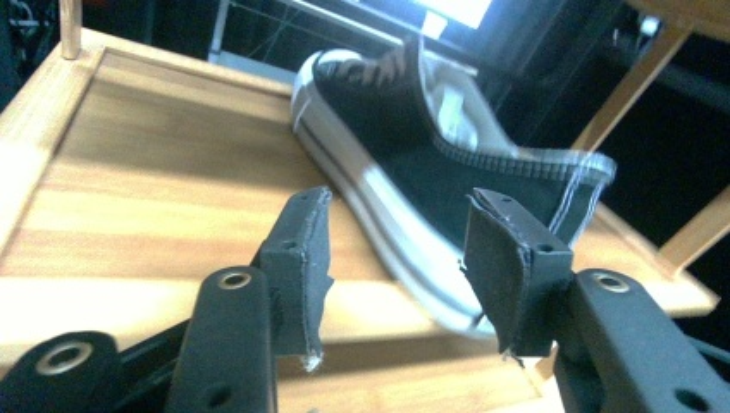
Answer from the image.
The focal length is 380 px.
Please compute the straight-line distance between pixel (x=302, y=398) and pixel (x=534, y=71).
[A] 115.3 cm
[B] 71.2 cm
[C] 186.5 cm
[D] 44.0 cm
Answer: A
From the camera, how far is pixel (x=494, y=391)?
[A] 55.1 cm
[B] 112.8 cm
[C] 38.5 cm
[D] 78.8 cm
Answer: C
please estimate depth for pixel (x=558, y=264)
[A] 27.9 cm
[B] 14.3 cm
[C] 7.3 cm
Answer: C
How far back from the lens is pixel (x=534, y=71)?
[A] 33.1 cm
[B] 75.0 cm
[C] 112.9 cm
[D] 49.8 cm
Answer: C
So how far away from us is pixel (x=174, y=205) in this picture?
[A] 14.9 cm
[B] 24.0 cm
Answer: A
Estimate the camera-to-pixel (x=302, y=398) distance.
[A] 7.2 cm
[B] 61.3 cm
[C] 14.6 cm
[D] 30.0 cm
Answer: D
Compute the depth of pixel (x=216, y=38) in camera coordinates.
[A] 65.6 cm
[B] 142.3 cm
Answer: B
